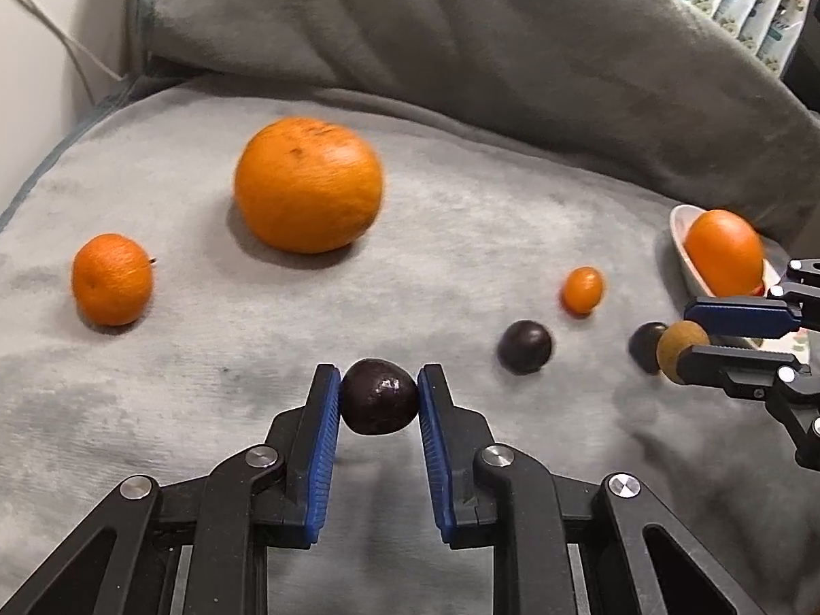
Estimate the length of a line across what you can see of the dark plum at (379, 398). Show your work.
Physical size ≈ 2.2 cm
Edge pixels: (379, 359), (379, 435)
Size in pixels = 435 - 359 = 76 px
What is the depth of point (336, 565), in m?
0.107
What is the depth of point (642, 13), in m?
0.235
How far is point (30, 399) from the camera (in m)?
0.111
